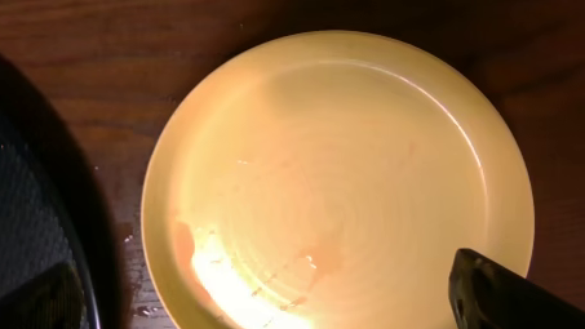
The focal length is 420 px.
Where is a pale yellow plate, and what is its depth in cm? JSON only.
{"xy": [336, 198], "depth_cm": 22.5}
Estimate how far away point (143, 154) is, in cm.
23.7
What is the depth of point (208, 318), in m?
0.228
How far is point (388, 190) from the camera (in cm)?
22.3
